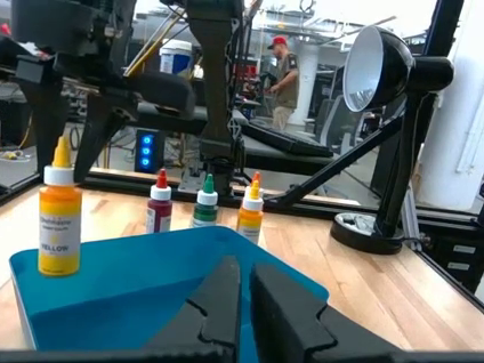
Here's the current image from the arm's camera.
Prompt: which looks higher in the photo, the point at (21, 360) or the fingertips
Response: The fingertips

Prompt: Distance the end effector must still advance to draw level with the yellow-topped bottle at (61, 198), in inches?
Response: Approx. 8.0 in

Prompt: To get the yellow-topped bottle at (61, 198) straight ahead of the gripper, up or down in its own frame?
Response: Down

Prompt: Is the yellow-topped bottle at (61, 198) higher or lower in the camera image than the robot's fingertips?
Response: Higher

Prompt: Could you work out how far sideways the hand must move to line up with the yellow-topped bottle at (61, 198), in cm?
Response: Left by 14.3 cm

